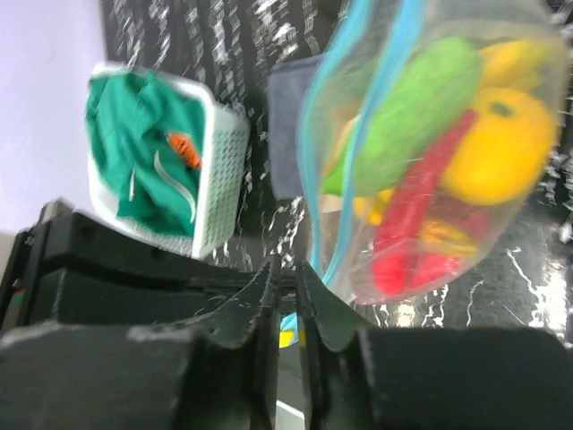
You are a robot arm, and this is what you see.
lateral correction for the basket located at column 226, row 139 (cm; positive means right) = -8.2
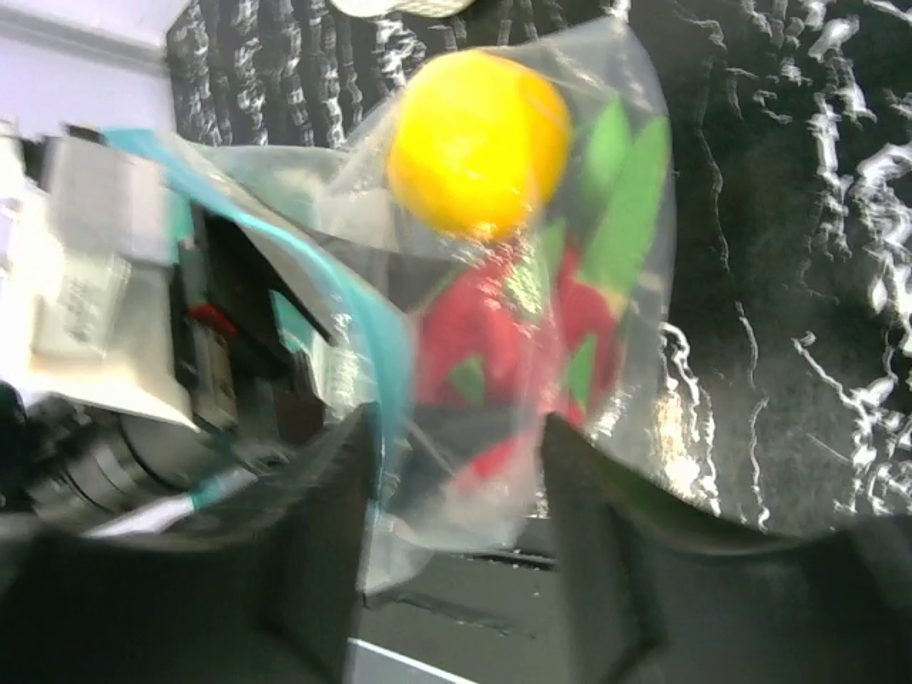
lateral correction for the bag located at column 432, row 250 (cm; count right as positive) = -1.0
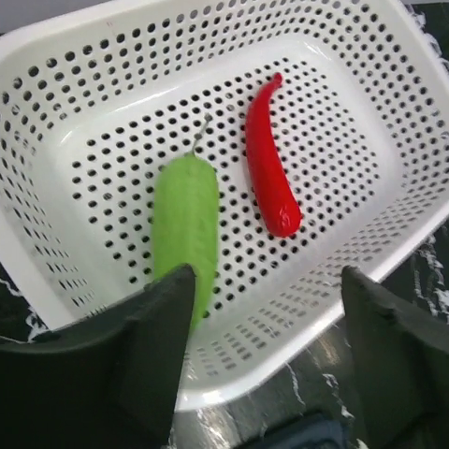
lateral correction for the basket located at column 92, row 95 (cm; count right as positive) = -13.3
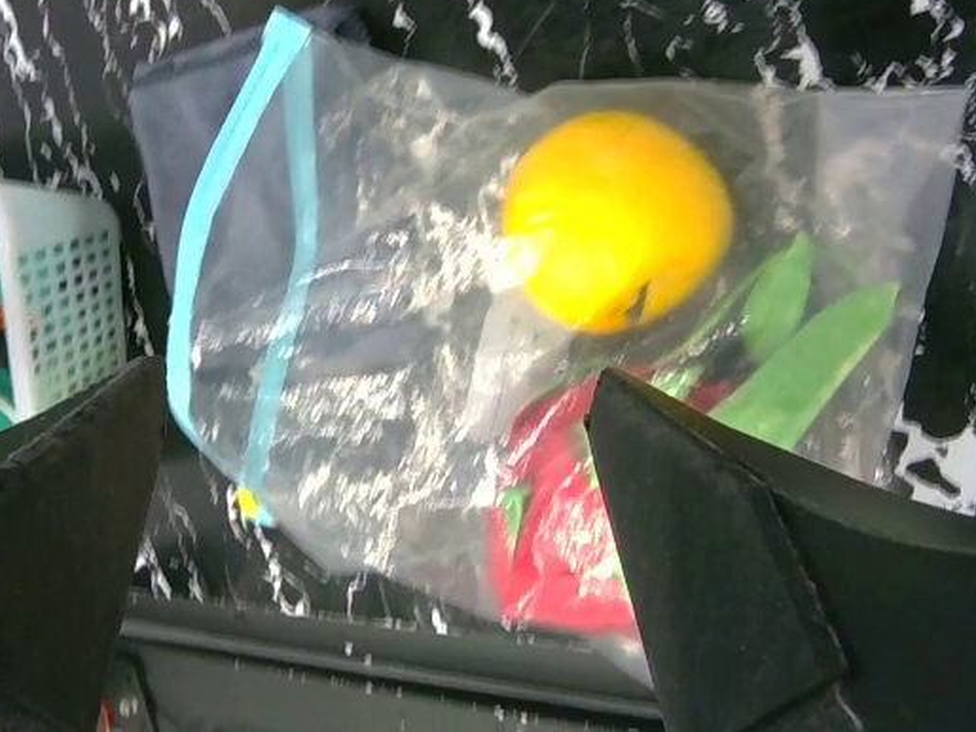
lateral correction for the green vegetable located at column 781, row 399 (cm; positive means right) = 12.0
